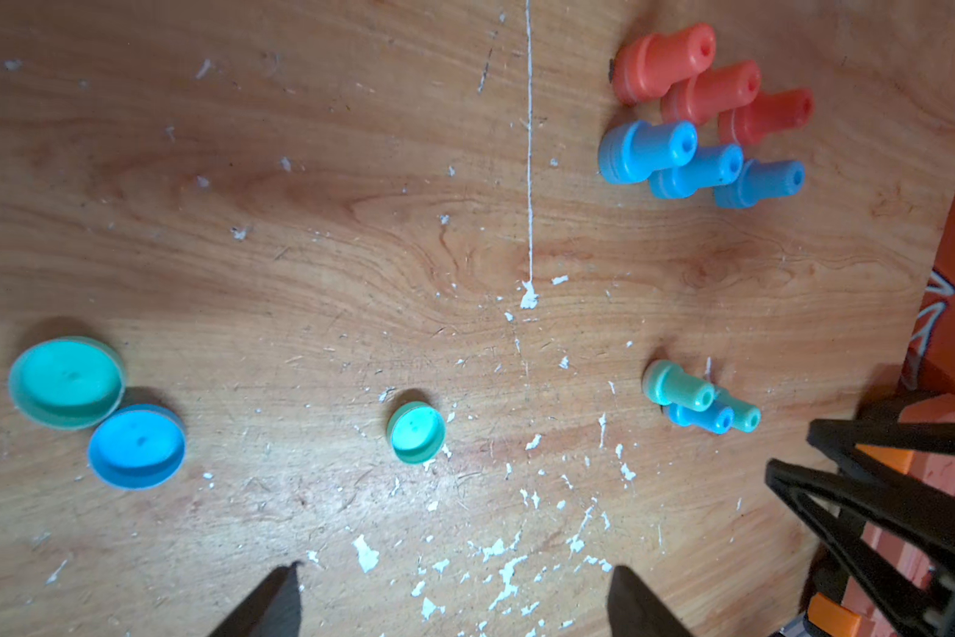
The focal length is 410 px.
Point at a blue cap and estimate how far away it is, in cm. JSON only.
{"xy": [140, 440], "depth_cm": 14.0}
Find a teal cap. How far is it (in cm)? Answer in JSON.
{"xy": [67, 377], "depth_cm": 12.6}
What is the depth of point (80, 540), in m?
0.14
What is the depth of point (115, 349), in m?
0.13
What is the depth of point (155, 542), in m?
0.15
